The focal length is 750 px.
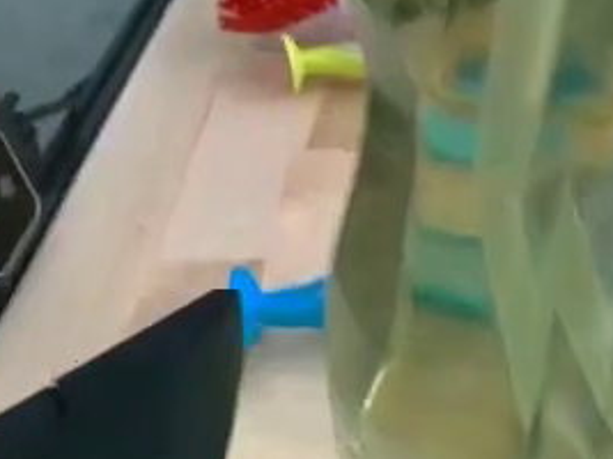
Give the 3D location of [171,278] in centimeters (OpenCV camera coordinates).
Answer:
(-5.0, 1.8, 29.2)

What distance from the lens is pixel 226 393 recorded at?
104 mm

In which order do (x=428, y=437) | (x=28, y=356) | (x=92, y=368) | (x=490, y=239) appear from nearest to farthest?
1. (x=92, y=368)
2. (x=490, y=239)
3. (x=428, y=437)
4. (x=28, y=356)

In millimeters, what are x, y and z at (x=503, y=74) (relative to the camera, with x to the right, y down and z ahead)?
(23, -18, 83)

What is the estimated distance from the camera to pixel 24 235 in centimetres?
29.9

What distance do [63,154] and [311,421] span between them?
19.1cm

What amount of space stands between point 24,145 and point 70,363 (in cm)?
9.8

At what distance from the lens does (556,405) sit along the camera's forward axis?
0.12 m

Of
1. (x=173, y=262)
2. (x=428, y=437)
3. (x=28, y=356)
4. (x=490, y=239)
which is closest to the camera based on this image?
(x=490, y=239)

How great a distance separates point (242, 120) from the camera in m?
0.36

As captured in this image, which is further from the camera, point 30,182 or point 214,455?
point 30,182

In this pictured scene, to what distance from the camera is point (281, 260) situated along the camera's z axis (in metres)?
0.29

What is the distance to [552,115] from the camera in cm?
8.8

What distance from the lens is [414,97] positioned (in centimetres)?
9.3

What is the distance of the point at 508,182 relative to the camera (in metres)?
0.10

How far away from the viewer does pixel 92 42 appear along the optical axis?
1.558 ft

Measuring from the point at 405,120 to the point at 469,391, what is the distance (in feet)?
0.17

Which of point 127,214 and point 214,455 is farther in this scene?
point 127,214

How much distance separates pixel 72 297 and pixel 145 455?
0.735 feet

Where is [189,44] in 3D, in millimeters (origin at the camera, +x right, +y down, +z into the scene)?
(-65, -106, 429)

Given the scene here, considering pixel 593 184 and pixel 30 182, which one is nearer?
pixel 593 184

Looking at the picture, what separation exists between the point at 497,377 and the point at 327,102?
0.871ft

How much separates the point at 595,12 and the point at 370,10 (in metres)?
0.03
